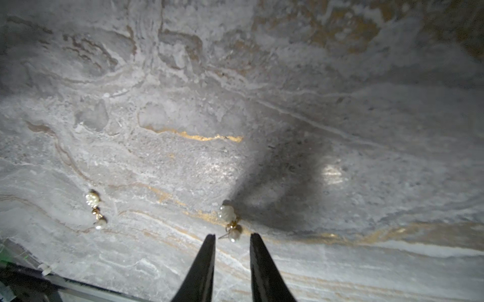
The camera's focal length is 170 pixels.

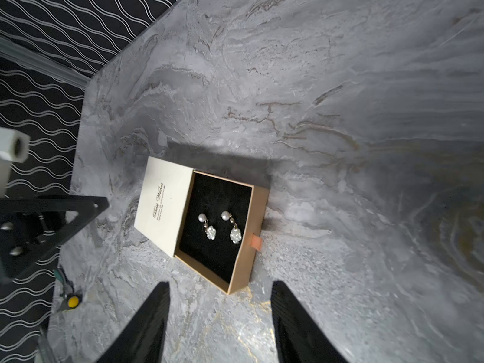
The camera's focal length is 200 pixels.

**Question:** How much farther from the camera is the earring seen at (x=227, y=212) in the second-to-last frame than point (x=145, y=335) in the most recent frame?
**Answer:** 5.2cm

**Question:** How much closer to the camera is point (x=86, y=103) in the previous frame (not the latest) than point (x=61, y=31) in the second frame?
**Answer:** 32.4cm

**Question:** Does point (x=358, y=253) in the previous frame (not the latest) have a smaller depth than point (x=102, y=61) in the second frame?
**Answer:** yep

